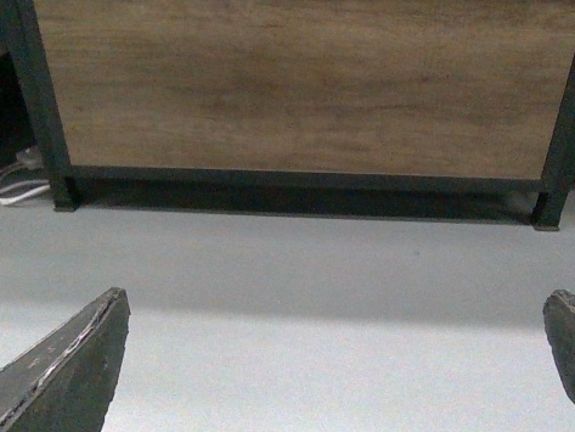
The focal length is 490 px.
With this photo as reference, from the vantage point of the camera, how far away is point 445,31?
80.7cm

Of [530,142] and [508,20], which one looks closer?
[508,20]

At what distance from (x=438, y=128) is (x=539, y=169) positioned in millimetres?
226

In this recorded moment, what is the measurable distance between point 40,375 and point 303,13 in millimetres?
825

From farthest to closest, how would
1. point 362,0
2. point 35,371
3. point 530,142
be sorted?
point 530,142 → point 362,0 → point 35,371

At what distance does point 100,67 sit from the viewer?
896 millimetres

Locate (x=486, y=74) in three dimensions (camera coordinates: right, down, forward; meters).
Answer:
(0.354, -0.251, 0.843)

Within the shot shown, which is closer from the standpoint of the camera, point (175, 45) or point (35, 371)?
point (35, 371)

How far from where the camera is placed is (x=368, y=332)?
0.783 metres

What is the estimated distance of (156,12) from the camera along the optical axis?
82.8cm

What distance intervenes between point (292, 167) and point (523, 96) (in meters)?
0.451

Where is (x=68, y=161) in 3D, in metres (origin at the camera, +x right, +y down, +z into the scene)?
(-0.465, -0.117, 1.026)

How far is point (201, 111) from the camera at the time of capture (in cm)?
93.0

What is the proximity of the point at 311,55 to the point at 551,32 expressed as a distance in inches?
16.02

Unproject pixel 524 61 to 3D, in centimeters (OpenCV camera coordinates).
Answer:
(41.3, -26.9, 82.5)

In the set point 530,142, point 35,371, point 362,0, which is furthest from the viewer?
point 530,142

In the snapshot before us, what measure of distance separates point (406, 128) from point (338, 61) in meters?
0.185

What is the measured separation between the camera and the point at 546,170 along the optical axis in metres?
0.943

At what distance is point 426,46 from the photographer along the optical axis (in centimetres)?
82.4

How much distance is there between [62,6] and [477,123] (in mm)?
779

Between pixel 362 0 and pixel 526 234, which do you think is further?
pixel 526 234

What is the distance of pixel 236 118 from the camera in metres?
0.932

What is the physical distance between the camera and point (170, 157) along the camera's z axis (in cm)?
99.8
